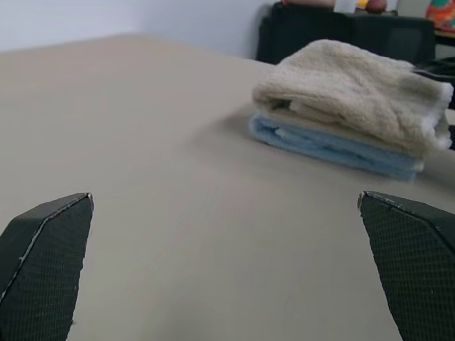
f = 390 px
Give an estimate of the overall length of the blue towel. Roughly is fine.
16cm.
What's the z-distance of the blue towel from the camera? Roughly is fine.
37cm.
